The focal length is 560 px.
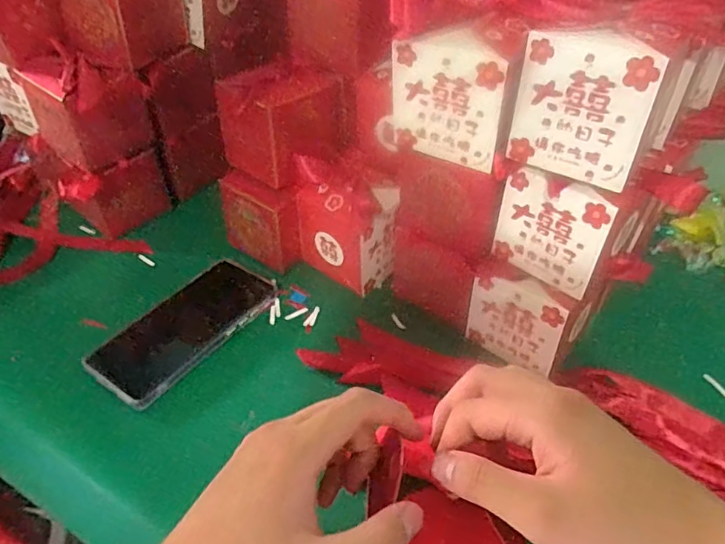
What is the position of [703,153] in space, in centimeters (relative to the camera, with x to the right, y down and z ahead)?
(49.7, -17.3, 81.5)

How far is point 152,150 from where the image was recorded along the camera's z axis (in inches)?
24.07

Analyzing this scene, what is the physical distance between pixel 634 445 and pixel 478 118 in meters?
0.224

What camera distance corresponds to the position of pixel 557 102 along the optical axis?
35.0cm

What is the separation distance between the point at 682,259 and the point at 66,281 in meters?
0.734

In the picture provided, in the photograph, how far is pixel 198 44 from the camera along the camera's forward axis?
22.92 inches

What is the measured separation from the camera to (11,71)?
56.3cm

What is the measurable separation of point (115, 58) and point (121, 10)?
0.048 m

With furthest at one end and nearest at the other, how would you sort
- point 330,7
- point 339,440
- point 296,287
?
1. point 296,287
2. point 330,7
3. point 339,440

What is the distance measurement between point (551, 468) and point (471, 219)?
23.4 cm

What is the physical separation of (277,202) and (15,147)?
0.421 meters

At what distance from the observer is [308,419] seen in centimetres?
28.4

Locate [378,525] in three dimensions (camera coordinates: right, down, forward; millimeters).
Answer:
(7, 118, 259)

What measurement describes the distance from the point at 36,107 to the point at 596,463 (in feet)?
1.951

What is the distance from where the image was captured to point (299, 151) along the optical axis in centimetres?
52.4

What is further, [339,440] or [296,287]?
[296,287]

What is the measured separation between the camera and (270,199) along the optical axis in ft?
1.768

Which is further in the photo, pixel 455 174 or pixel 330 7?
pixel 330 7

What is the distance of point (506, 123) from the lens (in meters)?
0.379

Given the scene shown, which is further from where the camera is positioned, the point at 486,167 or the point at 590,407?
the point at 486,167

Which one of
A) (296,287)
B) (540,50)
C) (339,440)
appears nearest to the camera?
(339,440)

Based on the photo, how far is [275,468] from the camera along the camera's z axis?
0.269 m

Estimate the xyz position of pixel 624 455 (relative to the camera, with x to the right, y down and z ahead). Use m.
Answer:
(0.118, 0.082, 0.251)
